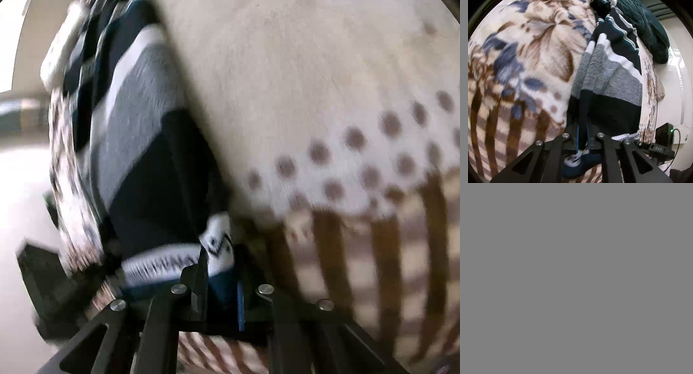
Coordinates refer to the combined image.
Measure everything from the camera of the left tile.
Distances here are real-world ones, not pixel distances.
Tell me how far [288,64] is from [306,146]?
46 mm

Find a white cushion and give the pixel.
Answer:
[60,53]

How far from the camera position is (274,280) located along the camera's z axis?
11.4cm

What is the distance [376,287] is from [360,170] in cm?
6.6

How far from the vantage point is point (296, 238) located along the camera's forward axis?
0.338ft

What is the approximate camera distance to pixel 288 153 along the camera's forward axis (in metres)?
0.10

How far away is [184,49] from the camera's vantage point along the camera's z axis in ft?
0.42

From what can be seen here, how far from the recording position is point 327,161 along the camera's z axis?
0.09 m

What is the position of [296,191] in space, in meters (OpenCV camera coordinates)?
(0.035, 0.002, 0.100)

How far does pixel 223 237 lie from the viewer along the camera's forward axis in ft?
0.32

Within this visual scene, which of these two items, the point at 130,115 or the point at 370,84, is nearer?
the point at 370,84

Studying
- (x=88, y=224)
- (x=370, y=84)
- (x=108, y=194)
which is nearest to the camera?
(x=370, y=84)

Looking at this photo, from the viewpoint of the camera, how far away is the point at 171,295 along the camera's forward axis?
6.8 centimetres

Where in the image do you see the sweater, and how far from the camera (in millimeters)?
[134, 117], 145 millimeters

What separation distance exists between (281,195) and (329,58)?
8.1cm

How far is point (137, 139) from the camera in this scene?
144 millimetres

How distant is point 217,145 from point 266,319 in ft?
0.33

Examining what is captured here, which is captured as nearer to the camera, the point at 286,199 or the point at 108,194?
the point at 286,199

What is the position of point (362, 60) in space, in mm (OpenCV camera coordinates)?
(66, -65, 67)
